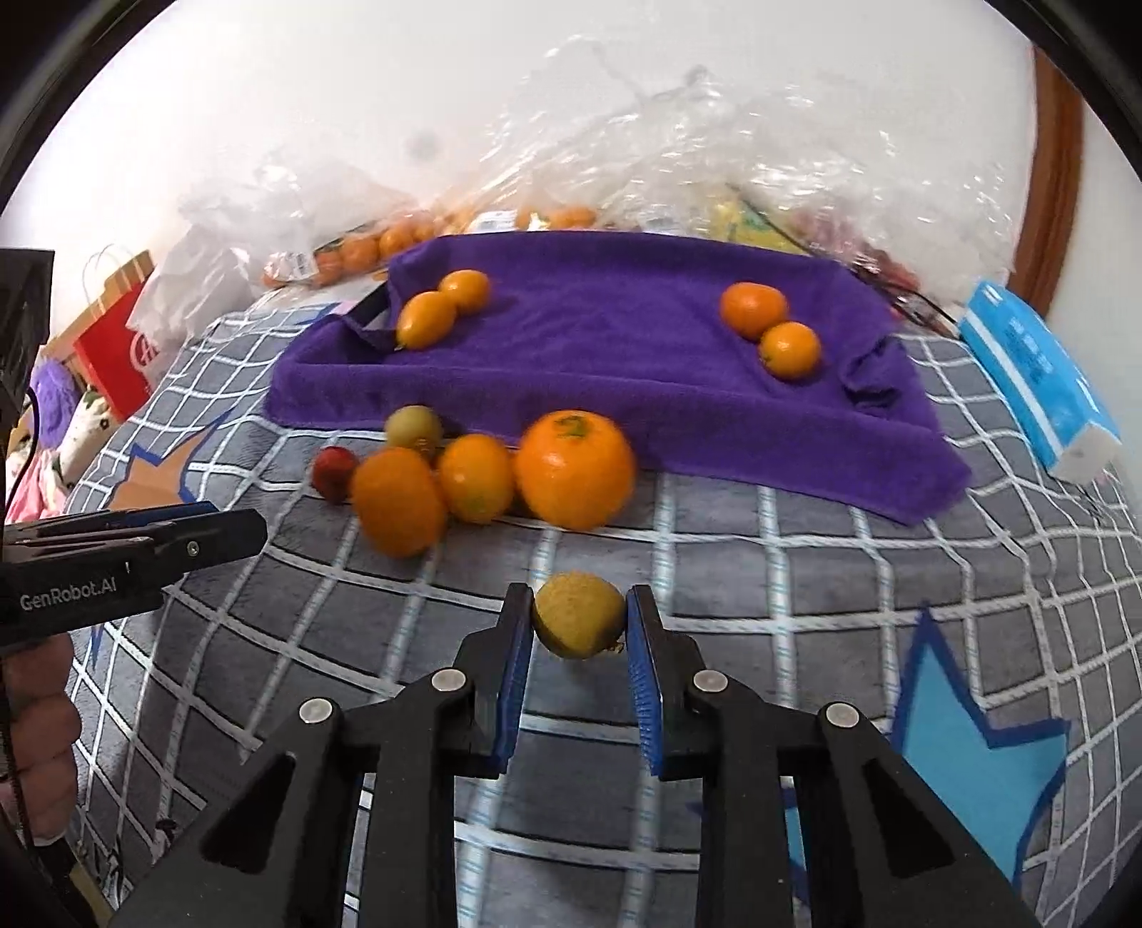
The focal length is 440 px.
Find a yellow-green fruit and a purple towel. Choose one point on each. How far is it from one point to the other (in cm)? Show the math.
Yellow-green fruit: pixel (580, 610), depth ≈ 10.9 cm
Purple towel: pixel (608, 323), depth ≈ 25.9 cm
Offset in the image plane ≈ 13.3 cm
Depth offset = 25.9 − 10.9 = 15.0 cm
Straight-line distance = √(offset in the image plane² + depth offset²) = √(13.3² + 15.0²) = 20.0 cm
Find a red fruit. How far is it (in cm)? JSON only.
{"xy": [335, 465], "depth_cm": 17.2}
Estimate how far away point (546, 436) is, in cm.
15.1
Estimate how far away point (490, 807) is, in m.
0.095
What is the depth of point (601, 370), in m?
0.225
